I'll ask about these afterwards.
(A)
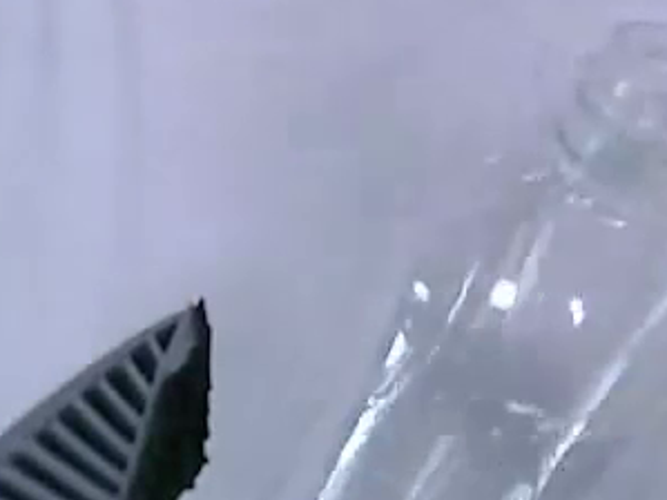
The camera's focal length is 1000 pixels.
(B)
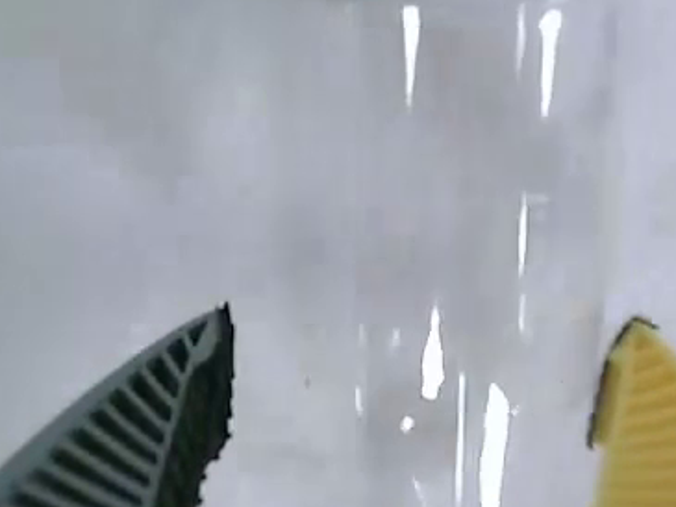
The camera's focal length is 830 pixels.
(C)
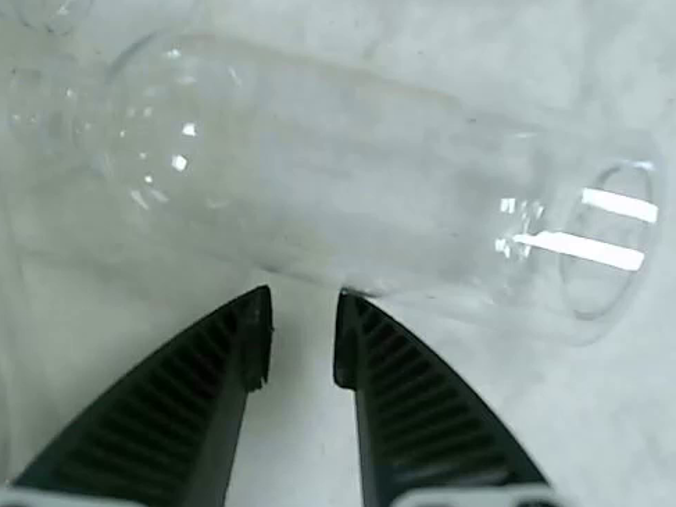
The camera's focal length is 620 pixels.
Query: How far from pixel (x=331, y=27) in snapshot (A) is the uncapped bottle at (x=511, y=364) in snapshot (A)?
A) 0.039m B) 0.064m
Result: B
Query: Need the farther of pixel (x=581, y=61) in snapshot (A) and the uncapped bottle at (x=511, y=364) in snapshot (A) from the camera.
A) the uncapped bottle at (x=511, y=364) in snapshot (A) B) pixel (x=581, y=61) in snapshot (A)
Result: A
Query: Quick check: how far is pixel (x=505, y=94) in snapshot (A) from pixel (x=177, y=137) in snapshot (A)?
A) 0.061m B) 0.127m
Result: A
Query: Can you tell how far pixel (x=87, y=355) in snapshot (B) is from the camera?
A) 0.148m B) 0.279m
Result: A
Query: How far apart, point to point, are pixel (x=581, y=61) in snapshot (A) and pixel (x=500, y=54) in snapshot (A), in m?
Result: 0.011m.
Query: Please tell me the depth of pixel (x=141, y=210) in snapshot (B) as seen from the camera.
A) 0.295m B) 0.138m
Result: B
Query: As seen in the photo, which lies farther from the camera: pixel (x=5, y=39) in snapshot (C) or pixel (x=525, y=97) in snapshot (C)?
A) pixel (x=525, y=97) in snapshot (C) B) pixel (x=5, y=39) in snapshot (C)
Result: A
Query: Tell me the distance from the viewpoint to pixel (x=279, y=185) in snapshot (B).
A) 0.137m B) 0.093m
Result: A
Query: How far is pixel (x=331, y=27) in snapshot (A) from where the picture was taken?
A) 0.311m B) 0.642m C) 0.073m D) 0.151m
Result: D
